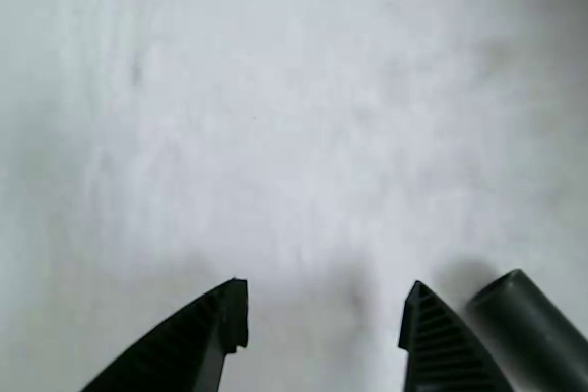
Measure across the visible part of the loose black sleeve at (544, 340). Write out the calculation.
Actual span ≈ 1.8 cm
Edges: (519, 363), (567, 320)
Span in pixels = √((567 - 519)² + (363 - 320)²) = 64 px
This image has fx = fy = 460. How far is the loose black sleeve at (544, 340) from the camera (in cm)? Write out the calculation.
Depth = focal length × actual span / span in pixels = 460 × 1.8 / 64 = 12.9 cm
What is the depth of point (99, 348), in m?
0.149
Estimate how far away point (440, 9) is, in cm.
15.7
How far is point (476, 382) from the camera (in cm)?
9.0
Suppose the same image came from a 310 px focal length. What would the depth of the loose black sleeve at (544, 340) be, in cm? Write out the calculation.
Depth = focal length × actual span / span in pixels = 310 × 1.8 / 64 = 8.7 cm
